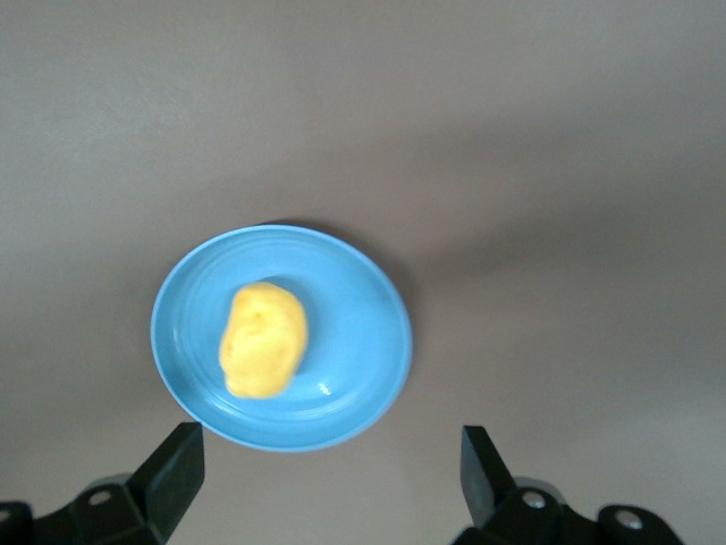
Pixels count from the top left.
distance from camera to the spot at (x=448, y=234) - 331 mm.
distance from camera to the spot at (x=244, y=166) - 311 mm.
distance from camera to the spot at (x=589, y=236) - 334 mm.
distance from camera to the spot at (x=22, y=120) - 299 mm.
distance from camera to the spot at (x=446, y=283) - 344 mm.
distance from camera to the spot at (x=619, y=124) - 306 mm.
